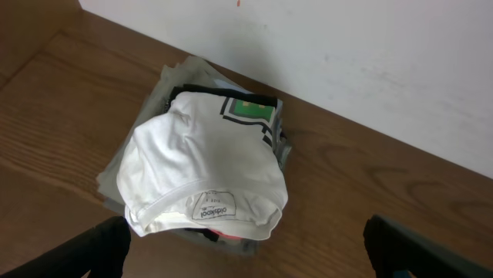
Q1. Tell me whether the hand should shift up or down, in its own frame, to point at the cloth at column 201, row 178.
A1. down

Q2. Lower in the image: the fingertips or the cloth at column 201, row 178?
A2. the fingertips

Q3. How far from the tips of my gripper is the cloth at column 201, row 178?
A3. 245 millimetres

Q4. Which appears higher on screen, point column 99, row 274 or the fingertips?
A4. the fingertips

